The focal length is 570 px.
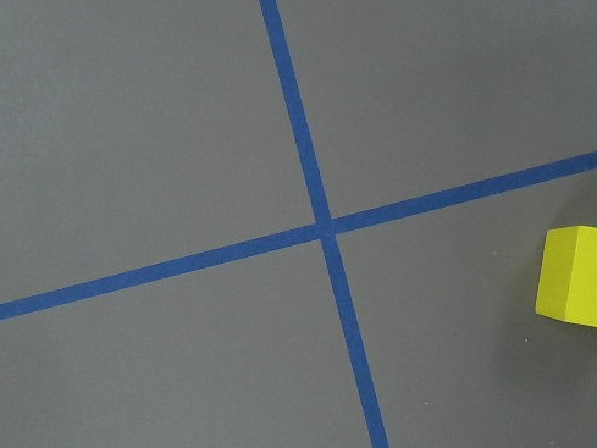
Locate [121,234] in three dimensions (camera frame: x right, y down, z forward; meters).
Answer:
(-0.112, 0.007, 0.361)

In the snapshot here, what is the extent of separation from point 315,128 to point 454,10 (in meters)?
0.11

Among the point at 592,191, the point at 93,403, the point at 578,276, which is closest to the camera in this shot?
the point at 578,276

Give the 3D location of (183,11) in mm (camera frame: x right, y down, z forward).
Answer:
(-72, -133, 363)

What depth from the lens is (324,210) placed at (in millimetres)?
351

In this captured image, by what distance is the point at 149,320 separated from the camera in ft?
1.17

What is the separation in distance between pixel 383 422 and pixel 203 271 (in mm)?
146

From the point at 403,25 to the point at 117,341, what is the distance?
0.871ft

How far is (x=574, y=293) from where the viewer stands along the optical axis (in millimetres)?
288

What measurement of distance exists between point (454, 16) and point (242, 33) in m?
0.13

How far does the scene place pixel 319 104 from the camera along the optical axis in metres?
0.35

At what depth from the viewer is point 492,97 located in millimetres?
344

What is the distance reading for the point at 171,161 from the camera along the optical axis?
1.181ft

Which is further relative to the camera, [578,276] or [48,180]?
[48,180]

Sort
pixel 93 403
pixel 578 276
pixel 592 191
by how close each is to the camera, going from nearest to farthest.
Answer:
pixel 578 276 → pixel 592 191 → pixel 93 403

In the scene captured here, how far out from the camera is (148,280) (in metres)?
0.36

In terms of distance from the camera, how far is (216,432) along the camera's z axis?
1.153 feet

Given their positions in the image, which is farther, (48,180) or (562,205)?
(48,180)

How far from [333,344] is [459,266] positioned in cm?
9.1

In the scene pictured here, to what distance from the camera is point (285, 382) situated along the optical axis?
34.9cm

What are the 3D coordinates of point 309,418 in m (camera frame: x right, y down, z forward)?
(0.007, 0.121, 0.347)

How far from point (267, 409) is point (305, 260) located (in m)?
0.10
